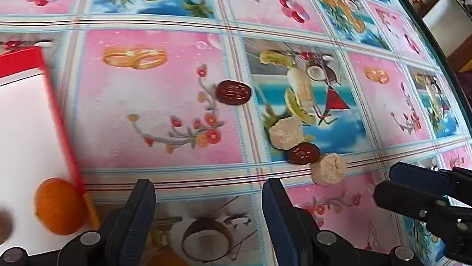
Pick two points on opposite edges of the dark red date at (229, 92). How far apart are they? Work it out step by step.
Real size ≈ 2.8 cm
Endpoints: (215, 92), (251, 92)
Apparent size = 251 - 215 = 36 px
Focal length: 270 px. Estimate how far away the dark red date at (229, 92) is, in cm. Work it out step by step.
Distance from the camera = focal length × real size / apparent size = 270 × 2.8 / 36 = 21.0 cm
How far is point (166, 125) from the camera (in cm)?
19.9
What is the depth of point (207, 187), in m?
0.18
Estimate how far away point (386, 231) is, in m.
0.20
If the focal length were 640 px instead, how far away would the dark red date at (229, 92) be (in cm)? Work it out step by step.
Distance from the camera = focal length × real size / apparent size = 640 × 2.8 / 36 = 49.8 cm
